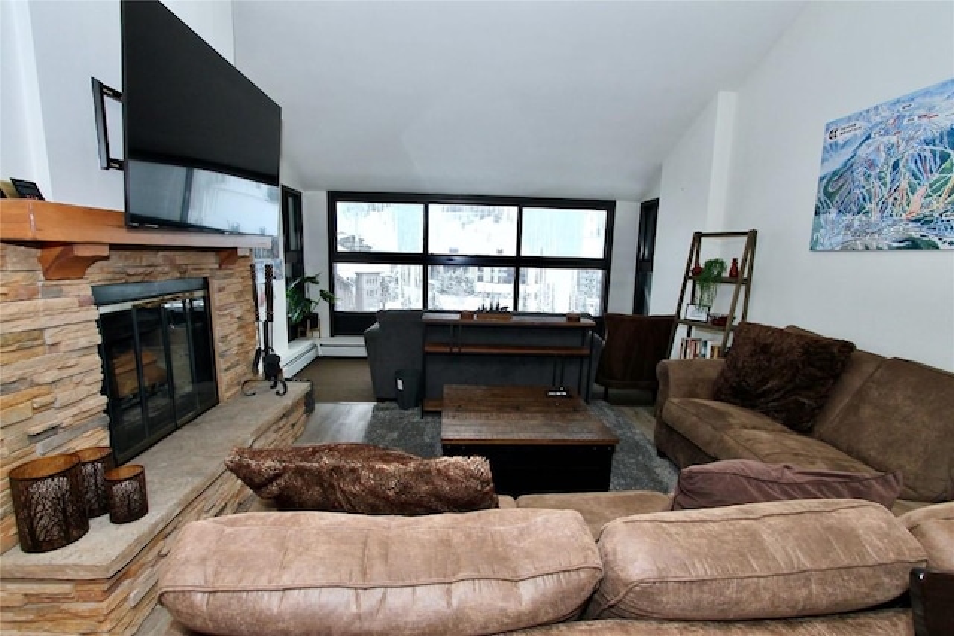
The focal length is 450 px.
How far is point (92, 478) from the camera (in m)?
1.562
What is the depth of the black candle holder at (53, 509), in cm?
139.7
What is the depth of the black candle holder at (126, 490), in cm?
153.9
